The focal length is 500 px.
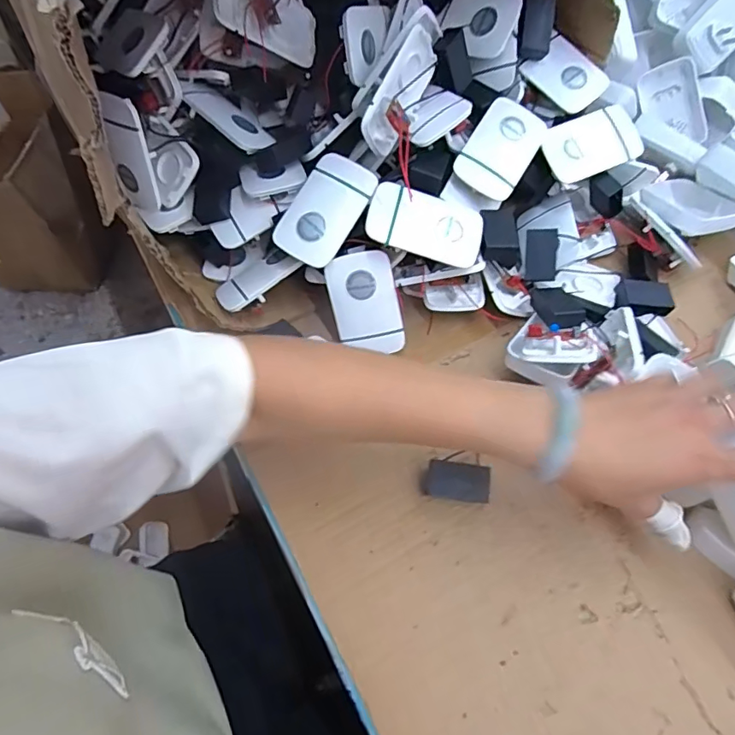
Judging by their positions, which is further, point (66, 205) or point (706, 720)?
point (66, 205)

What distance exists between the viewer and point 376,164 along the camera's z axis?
1.560 feet

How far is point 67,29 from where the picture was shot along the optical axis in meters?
0.249

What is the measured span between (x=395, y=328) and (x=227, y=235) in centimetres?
17.7

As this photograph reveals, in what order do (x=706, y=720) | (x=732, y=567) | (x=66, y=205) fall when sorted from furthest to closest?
(x=66, y=205)
(x=732, y=567)
(x=706, y=720)

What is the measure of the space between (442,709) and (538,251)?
15.05 inches

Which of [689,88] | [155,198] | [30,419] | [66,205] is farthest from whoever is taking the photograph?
[66,205]

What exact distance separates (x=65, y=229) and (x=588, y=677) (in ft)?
5.255

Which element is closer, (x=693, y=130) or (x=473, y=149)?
(x=473, y=149)

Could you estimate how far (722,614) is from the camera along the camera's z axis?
358mm

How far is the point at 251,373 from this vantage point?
1.005ft

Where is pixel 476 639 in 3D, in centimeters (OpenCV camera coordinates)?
(7.7, 19.2, 35.1)

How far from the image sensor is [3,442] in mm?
212

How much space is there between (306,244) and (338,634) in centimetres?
30.8

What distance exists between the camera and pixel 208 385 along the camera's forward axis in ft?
0.953

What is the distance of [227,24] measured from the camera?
15.91 inches

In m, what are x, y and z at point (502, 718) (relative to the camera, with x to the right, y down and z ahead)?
(0.089, 0.231, 0.328)

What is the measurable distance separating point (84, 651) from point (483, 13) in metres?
0.573

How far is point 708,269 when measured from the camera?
1.720 feet

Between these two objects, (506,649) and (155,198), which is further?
(155,198)

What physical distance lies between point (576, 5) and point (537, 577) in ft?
1.672

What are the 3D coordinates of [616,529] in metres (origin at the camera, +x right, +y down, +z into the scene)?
(0.194, 0.126, 0.388)

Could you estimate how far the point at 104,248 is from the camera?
1.493 metres
